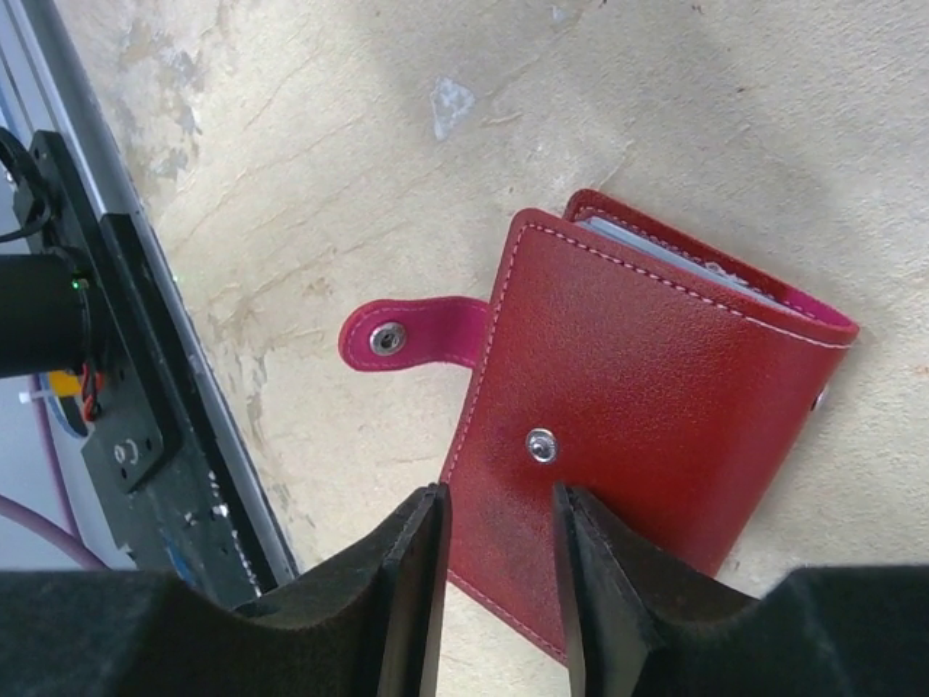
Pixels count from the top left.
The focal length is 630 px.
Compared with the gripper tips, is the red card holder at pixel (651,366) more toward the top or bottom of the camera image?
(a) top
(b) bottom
(a) top
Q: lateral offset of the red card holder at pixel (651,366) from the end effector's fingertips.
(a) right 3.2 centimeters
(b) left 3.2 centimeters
(a) right 3.2 centimeters
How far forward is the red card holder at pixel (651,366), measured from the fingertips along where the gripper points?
0.7 centimeters
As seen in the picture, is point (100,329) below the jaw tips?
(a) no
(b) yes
(a) no
